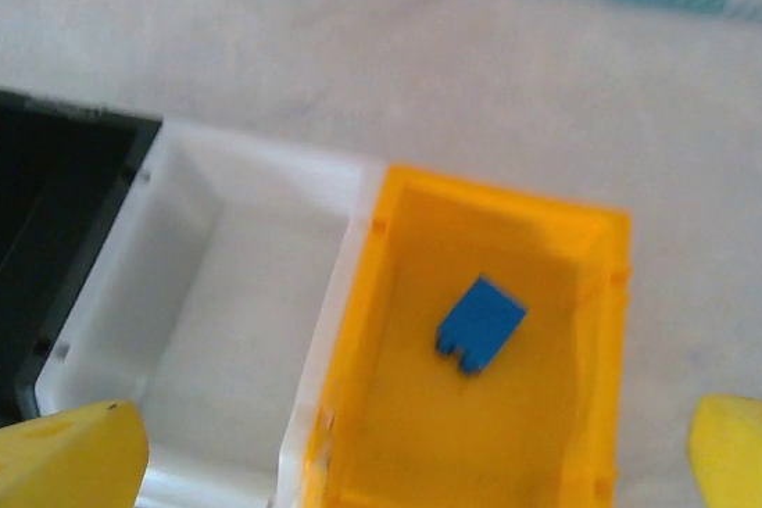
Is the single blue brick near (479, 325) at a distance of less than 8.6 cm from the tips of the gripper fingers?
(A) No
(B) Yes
A
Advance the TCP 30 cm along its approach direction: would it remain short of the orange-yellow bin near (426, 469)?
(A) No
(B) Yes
A
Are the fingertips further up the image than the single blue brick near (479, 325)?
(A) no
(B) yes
A
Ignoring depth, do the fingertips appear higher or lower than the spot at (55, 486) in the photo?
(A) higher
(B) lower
A
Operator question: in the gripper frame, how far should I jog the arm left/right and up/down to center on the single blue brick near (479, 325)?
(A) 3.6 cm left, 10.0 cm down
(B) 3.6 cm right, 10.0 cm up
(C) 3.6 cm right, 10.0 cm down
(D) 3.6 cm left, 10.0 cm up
C
